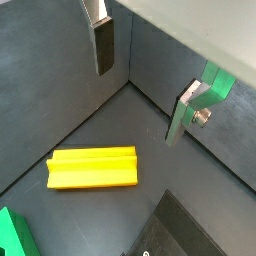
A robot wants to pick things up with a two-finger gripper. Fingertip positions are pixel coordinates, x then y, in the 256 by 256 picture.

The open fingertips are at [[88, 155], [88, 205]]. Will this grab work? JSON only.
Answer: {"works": true}

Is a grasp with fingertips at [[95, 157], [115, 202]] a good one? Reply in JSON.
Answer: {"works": true}

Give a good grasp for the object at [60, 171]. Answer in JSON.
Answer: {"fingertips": [[90, 207], [97, 153]]}

